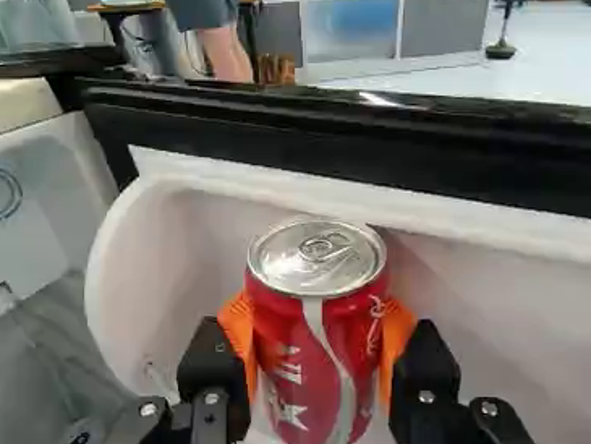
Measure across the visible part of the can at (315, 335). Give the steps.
Real size ≈ 4.7 cm
Edges: (255, 335), (379, 335)
Size in pixels = 379 − 255 = 124 px
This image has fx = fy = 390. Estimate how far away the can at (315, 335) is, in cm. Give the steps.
Distance from the camera = focal length × real size ÷ size in pixels = 390 × 4.7 ÷ 124 = 14.8 cm
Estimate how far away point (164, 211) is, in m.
0.205
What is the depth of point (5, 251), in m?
0.291
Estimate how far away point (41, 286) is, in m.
0.322
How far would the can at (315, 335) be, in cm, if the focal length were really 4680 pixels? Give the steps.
Distance from the camera = focal length × real size ÷ size in pixels = 4680 × 4.7 ÷ 124 = 177.4 cm
